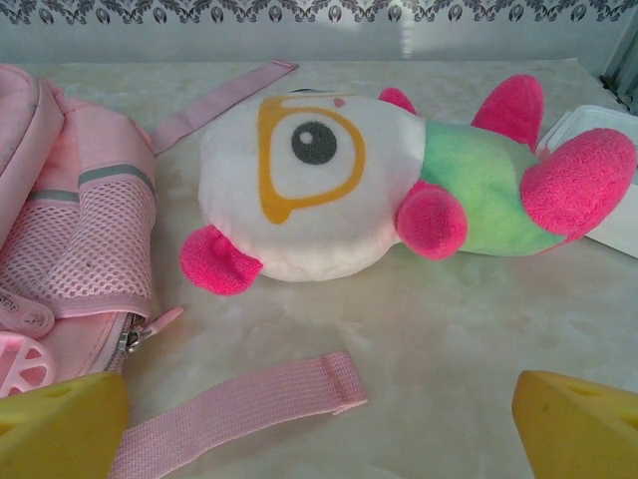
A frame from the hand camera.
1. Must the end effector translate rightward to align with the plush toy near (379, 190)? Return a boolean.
True
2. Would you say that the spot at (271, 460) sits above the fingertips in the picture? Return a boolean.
False
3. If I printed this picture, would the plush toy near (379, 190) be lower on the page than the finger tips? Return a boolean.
False
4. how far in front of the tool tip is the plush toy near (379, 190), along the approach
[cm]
9.5
